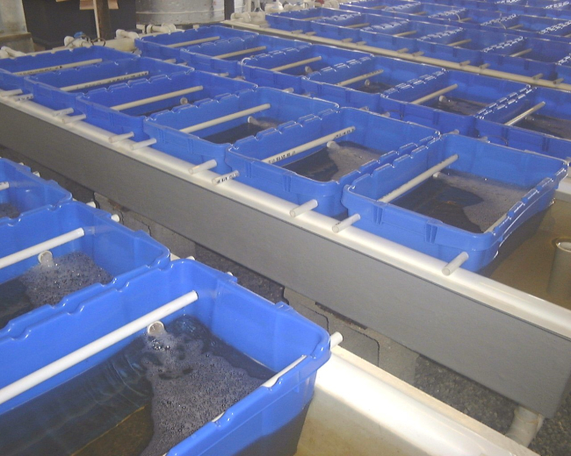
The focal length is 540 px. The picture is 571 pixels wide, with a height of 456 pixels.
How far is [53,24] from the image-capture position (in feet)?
14.7

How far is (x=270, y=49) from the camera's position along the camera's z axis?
121 inches

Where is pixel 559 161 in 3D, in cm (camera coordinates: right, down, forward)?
(79, -19, 155)

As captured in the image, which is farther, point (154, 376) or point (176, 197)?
point (176, 197)

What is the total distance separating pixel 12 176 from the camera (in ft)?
4.91

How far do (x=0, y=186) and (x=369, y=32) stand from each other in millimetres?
2332

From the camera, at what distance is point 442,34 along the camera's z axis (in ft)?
10.3

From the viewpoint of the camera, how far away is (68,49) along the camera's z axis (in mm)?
2705

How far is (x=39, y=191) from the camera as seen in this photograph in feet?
4.58

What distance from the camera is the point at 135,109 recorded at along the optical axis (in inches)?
90.3

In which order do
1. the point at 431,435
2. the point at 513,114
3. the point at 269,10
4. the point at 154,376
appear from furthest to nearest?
the point at 269,10, the point at 513,114, the point at 154,376, the point at 431,435

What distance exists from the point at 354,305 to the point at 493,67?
1.84 meters

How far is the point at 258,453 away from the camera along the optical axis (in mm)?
908

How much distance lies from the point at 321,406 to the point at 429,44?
7.81 ft

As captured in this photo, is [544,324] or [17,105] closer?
[544,324]

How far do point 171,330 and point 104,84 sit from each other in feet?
5.80

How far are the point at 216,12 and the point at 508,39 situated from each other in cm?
214

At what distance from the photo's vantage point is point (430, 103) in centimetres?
241

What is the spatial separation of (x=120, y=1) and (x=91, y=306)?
4.30 m

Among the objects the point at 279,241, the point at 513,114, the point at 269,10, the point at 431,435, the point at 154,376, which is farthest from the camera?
the point at 269,10

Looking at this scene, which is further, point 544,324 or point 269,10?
point 269,10

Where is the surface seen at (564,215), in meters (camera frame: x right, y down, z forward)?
(0.88, -0.04, 1.69)

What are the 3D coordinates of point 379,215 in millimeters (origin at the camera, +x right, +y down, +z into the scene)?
(235, -32, 1334)
